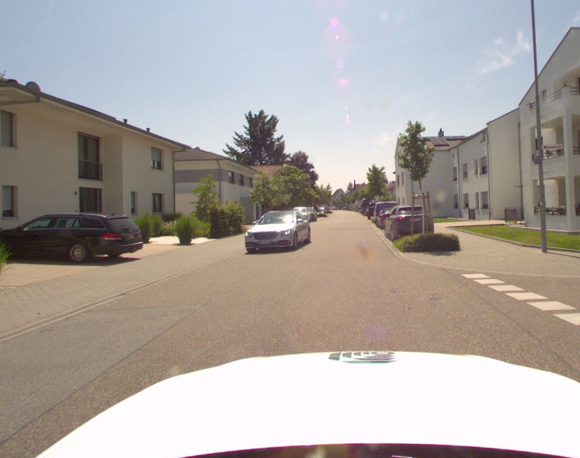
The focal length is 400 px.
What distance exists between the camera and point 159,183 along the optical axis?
27.5 metres

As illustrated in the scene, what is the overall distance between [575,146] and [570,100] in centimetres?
420

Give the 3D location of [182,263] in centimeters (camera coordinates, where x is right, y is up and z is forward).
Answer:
(-316, -102, 1327)

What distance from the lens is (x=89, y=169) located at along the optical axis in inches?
907

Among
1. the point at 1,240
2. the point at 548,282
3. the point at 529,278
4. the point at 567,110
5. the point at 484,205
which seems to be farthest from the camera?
the point at 484,205

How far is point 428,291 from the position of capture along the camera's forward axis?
6.79m

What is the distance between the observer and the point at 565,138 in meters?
17.0

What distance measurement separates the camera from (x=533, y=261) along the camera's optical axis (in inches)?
371

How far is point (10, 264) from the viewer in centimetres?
997

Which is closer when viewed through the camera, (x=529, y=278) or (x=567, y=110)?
(x=529, y=278)

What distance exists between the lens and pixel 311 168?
79.3 m

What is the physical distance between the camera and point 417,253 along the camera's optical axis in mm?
12486

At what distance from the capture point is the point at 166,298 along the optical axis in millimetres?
7879

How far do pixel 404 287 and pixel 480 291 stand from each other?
1330 mm

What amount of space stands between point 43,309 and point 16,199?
12381 mm

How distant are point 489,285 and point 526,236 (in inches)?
404

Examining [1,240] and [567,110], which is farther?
[567,110]

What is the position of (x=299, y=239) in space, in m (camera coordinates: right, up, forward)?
(0.53, -0.39, 16.35)

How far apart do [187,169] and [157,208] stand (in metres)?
13.2

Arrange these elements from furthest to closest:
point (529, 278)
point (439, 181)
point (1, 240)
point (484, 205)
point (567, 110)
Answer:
point (439, 181), point (484, 205), point (567, 110), point (1, 240), point (529, 278)

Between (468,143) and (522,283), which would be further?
(468,143)

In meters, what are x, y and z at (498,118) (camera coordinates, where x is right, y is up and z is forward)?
(16.38, 8.49, 28.81)

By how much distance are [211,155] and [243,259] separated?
98.4 feet
